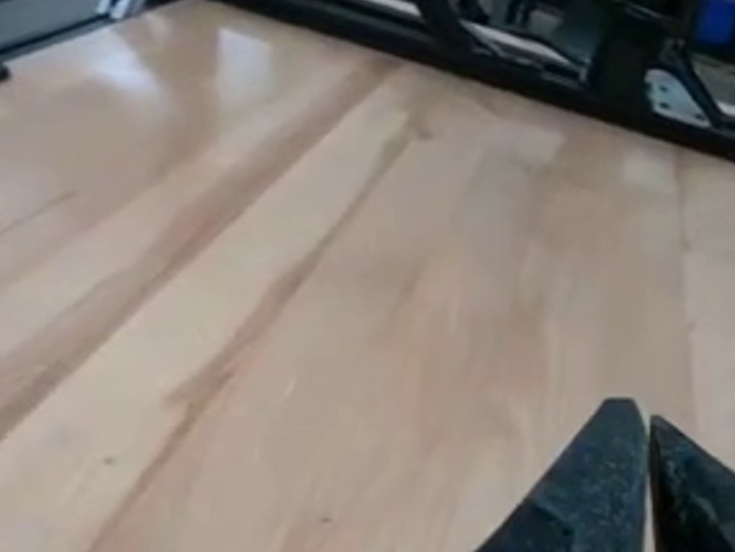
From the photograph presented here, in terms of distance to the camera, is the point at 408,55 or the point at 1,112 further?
the point at 408,55

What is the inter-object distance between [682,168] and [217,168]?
347mm

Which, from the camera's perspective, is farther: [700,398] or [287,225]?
[287,225]

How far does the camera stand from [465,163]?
54.1 centimetres

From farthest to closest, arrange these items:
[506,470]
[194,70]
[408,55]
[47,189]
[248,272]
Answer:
[408,55]
[194,70]
[47,189]
[248,272]
[506,470]

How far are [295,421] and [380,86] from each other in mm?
377

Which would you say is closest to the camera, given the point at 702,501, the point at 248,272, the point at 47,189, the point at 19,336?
the point at 702,501

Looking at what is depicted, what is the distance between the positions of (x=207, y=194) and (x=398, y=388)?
0.165 metres

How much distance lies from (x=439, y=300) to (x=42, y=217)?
17.5 centimetres

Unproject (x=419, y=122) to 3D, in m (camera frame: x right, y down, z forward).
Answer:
(0.037, -0.106, 0.587)

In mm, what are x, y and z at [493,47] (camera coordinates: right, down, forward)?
(105, -188, 688)

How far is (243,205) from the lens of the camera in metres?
0.441

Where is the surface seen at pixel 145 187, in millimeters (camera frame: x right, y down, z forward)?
(-104, -43, 442)

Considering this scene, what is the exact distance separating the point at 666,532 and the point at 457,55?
64.7 centimetres

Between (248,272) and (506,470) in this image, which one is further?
(248,272)

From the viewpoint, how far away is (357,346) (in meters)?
0.356

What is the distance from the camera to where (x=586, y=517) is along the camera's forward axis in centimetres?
7.0

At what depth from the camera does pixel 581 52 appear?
726mm

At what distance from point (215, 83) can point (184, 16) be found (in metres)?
0.136

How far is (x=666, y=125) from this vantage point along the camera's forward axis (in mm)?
660

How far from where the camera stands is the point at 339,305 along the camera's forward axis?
1.246 ft

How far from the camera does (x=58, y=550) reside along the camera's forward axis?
254 mm

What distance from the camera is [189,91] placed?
55.6 centimetres
